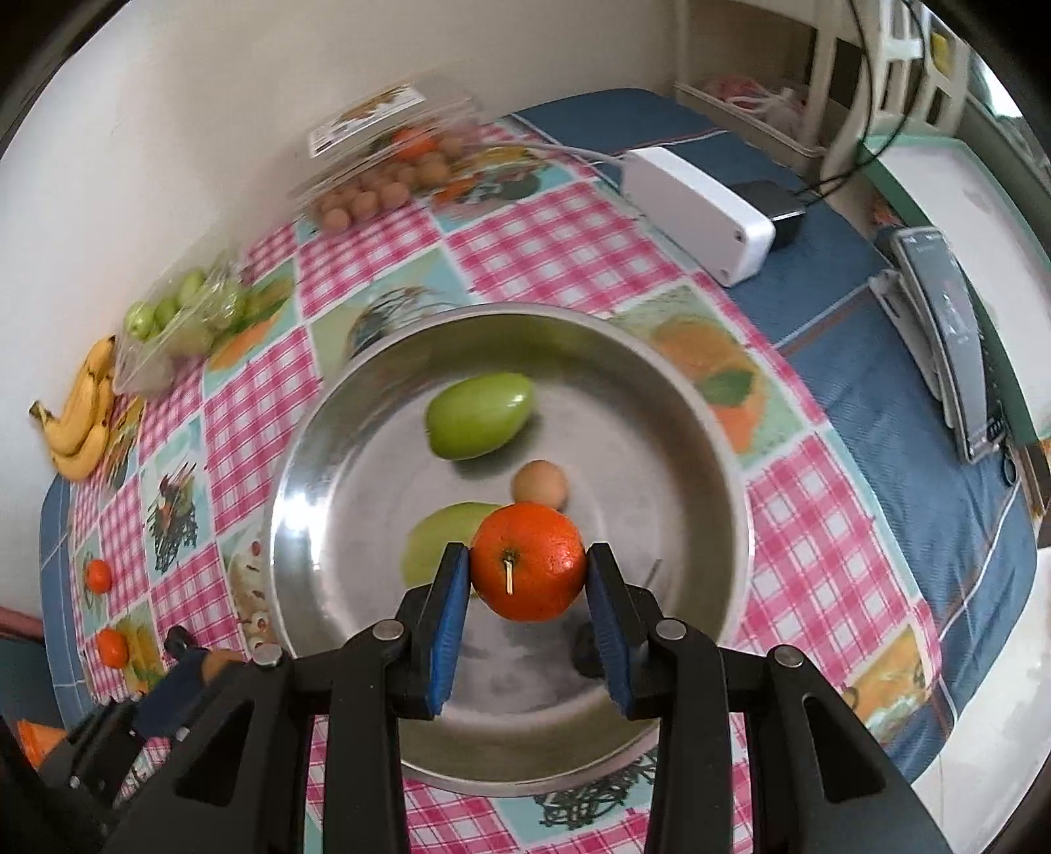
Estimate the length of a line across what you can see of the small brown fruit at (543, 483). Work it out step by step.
True span: about 2.5 cm
Opposite edges: (513, 477), (570, 489)
Apparent span = sqrt((570 - 513)^2 + (489 - 477)^2) = 58 px
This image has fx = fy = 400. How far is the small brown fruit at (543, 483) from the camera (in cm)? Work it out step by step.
Depth = focal length * true span / apparent span = 400 * 2.5 / 58 = 17.2 cm
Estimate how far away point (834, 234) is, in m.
0.217
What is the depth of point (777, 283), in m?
0.209
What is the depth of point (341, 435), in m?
0.204
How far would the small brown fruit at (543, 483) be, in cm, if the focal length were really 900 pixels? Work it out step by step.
Depth = focal length * true span / apparent span = 900 * 2.5 / 58 = 38.8 cm
